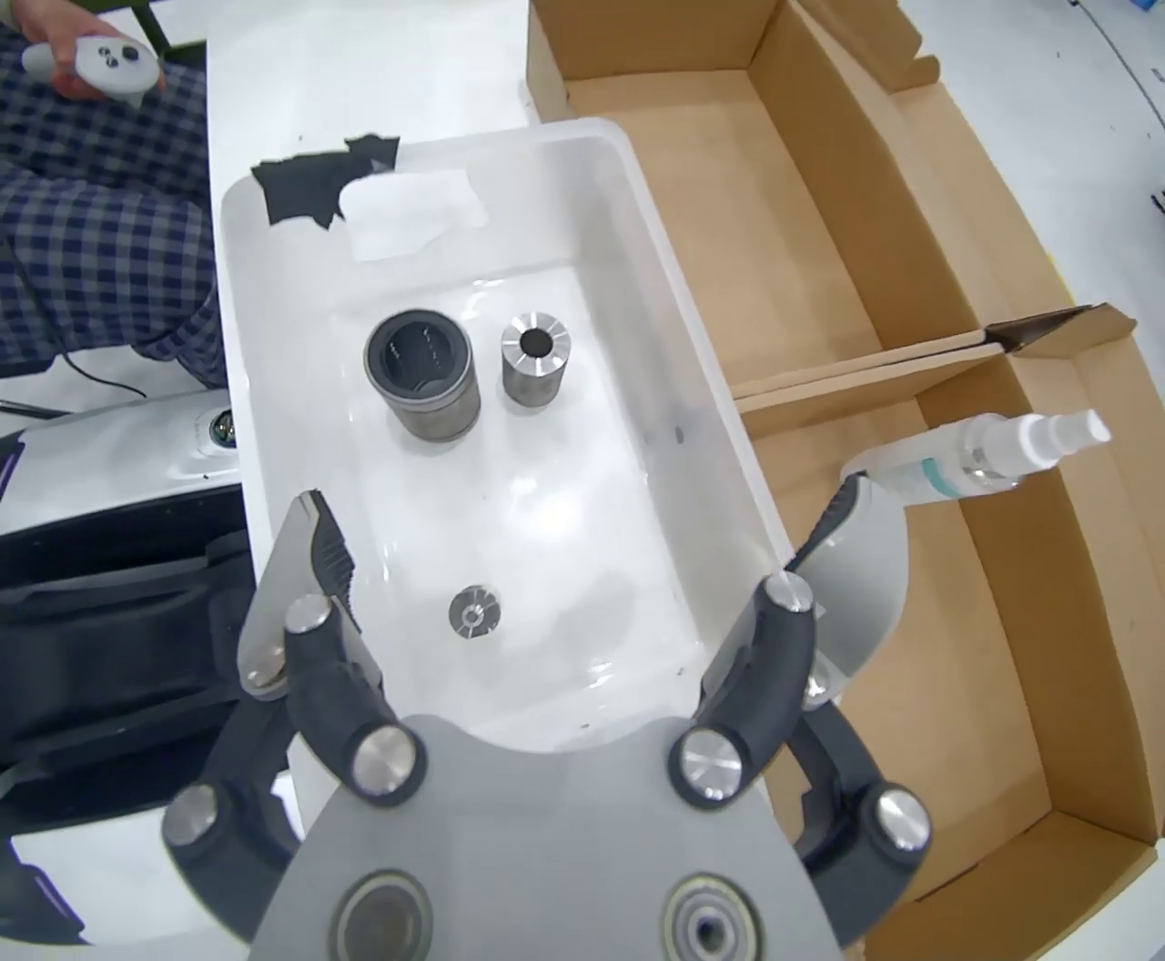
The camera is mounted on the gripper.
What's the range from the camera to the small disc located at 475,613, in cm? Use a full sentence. The distance between the lens and the small disc located at 475,613 is 20.4 centimeters.
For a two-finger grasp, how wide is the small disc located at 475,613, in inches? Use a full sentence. Width-wise, the small disc located at 475,613 comes in at 0.9 inches.
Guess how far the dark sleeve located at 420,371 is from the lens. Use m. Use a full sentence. The depth of the dark sleeve located at 420,371 is 0.246 meters.
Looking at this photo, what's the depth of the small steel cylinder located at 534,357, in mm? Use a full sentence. Seen from the camera, the small steel cylinder located at 534,357 lies at a depth of 252 millimeters.
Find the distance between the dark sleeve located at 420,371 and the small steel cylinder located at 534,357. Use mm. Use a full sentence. The segment joining the dark sleeve located at 420,371 and the small steel cylinder located at 534,357 has a length of 65 millimeters.
